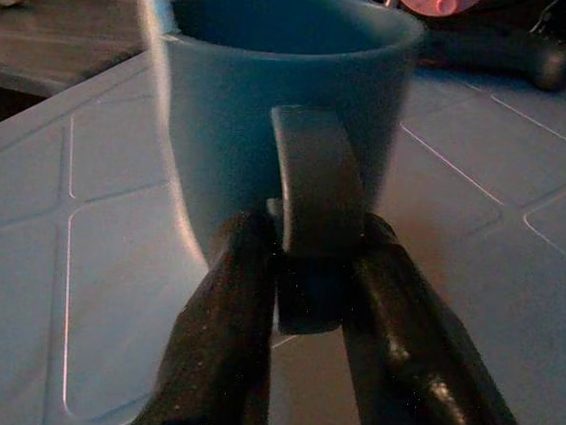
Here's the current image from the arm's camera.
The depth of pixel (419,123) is 26 cm.
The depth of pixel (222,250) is 7 cm.
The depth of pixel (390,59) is 9 cm.
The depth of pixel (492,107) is 29 cm.
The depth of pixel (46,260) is 15 cm.
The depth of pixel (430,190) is 20 cm.
